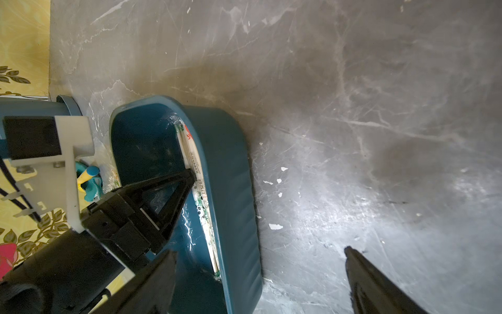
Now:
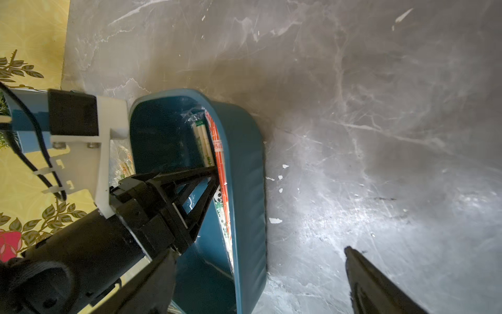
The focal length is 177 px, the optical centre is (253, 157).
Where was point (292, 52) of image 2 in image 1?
[287, 43]
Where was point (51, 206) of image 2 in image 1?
[46, 215]
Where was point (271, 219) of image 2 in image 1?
[271, 225]
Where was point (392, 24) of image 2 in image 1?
[400, 5]
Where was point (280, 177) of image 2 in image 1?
[279, 180]
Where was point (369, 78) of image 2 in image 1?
[375, 68]
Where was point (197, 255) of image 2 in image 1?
[194, 264]
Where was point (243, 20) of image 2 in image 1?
[231, 9]
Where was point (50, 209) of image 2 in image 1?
[45, 218]
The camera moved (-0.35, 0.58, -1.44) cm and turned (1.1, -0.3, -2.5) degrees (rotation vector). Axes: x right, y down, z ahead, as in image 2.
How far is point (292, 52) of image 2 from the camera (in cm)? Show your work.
In image 1: (287, 43)
Lens distortion: small, but non-square pixels can throw off triangulation
Depth: about 15.3 cm
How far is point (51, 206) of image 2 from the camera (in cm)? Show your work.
In image 1: (46, 215)
Lens distortion: small
With the camera's turn undone = (46, 215) rotated by (-1.1, 0.3, 2.5) degrees = (45, 209)
Parallax in x = 45 - 51 = -6 px, too small to triangulate
Depth: about 55.8 cm
